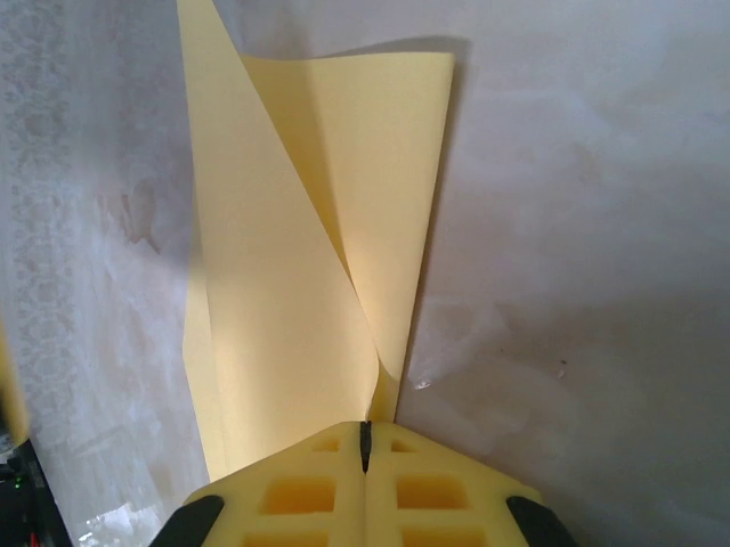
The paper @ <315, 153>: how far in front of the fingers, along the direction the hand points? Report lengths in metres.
Approx. 0.033 metres
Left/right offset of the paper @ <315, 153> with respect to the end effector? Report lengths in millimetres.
Left: 11 millimetres
